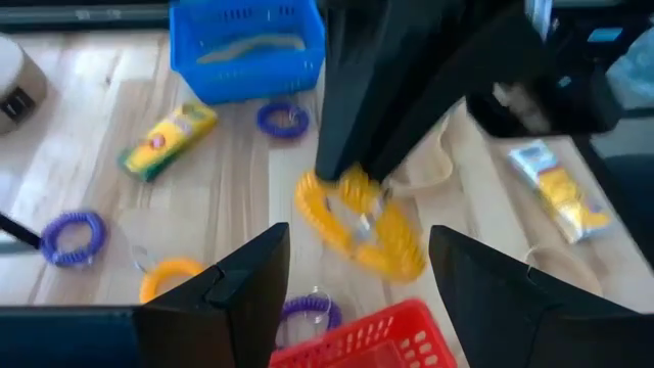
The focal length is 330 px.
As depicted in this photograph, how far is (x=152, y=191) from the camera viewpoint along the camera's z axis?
0.299 metres

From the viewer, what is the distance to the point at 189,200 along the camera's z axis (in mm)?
296

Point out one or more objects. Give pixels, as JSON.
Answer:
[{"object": "tan rubber band", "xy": [268, 42]}]

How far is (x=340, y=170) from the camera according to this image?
0.098 meters

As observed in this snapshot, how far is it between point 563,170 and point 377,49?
28.7cm

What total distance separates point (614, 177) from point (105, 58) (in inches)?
22.44

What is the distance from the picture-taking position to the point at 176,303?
0.060 meters

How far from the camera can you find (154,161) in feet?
0.980

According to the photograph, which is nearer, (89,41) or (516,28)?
(516,28)

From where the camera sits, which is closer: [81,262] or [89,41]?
[81,262]

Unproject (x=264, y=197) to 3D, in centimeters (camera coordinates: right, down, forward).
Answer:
(-5.9, 1.0, 30.0)

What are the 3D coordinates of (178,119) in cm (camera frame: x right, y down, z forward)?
(-14.8, -6.6, 32.2)

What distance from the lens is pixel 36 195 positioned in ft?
0.963

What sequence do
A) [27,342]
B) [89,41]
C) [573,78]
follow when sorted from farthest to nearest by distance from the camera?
1. [89,41]
2. [573,78]
3. [27,342]

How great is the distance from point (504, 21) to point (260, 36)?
1.182ft

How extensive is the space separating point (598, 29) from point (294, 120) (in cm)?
46.9

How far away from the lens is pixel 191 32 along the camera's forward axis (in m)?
0.378

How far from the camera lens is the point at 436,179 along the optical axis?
0.316m
